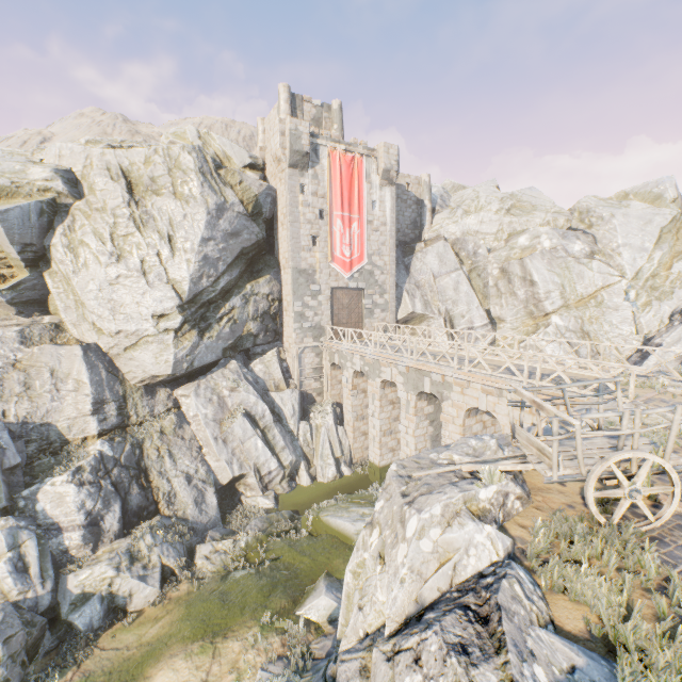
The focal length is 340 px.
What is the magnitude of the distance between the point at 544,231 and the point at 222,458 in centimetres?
3055

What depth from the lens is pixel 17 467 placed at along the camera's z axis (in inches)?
573

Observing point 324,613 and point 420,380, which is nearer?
point 324,613

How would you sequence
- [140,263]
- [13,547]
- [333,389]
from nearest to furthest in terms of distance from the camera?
1. [13,547]
2. [140,263]
3. [333,389]

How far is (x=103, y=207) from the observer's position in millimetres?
19719

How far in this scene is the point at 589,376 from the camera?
43.4 feet

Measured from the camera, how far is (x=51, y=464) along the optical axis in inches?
610

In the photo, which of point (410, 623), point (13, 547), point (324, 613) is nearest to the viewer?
point (410, 623)

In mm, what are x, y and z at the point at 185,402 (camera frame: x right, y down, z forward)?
(-9136, 3611, 20094)

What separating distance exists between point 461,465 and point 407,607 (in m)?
2.35

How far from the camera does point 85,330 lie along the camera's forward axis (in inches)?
758

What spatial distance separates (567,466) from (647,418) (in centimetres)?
562

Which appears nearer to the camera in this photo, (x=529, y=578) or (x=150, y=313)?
(x=529, y=578)

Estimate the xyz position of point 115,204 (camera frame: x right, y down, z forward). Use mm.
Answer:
(-12950, -7868, 19594)

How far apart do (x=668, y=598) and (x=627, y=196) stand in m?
36.6

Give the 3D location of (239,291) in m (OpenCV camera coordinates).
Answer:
(-6.71, -3.27, 22.48)

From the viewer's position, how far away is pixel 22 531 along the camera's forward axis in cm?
1322

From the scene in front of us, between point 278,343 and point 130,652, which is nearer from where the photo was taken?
point 130,652

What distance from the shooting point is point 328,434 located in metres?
23.1

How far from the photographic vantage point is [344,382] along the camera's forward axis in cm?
2327

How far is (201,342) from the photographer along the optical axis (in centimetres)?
2041

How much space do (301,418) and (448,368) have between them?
39.7 ft

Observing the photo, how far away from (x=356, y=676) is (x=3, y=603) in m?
14.7
